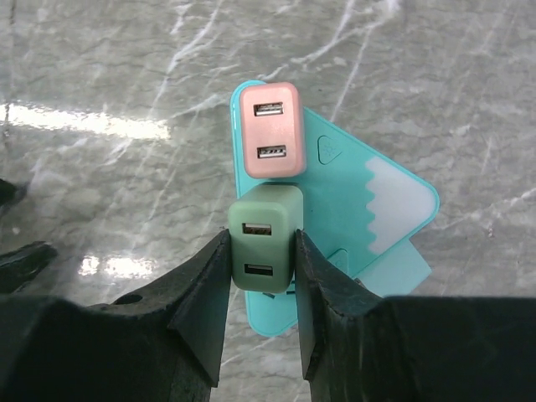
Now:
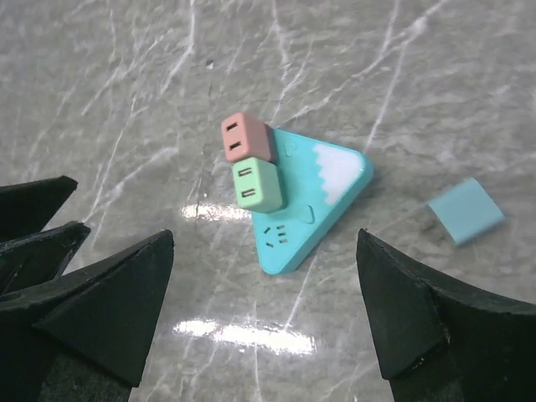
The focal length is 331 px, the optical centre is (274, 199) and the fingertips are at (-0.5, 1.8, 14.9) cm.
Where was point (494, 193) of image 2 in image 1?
[431, 254]
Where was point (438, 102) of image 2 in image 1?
[396, 131]
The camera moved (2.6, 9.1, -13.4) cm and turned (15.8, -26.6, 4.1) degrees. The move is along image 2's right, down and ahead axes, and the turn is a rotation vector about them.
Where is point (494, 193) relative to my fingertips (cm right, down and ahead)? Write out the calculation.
Match in image 1: (431, 254)
Lens distortion: small
Corrected for the turn = (431, 254) rotated by (-15.8, 26.6, -4.1) degrees = (752, 387)
Parallax in x = 752 − 494 = 258 px
Pixels from centre = 752 − 274 = 478 px
Depth = (focal length × move right − pixels from centre × move ahead) / parallax = (331 × 2.6 − 478 × (-13.4)) / 258 = (860.6 − (-6405.2)) / 258 = 7265.8 / 258 = 28.2 cm
Right of the camera ≈ 19.0 cm
Down from the camera ≈ -0.5 cm
From the fingertips = (right, down, depth) − fingertips = (19.0, -0.5, 28.2) − (-0.5, 1.8, 14.9) = (19.5, -2.3, 13.3) cm
Would closing now pinch that exact spot? no
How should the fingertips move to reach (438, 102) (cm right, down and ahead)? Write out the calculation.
Match in image 1: (396, 131)
Lens distortion: small
Corrected for the turn = (396, 131) rotated by (-15.8, 26.6, -4.1) degrees = (615, 199)
Parallax in x = 615 − 438 = 177 px
Pixels from centre = 615 − 274 = 341 px
Depth = (focal length × move right − pixels from centre × move ahead) / parallax = (331 × 2.6 − 341 × (-13.4)) / 177 = (860.6 − (-4569.4)) / 177 = 5430 / 177 = 30.7 cm
Right of the camera ≈ 15.4 cm
Down from the camera ≈ -9.1 cm
From the fingertips = (right, down, depth) − fingertips = (15.4, -9.1, 30.7) − (-0.5, 1.8, 14.9) = (15.9, -10.9, 15.8) cm
Would closing now pinch that exact spot? no
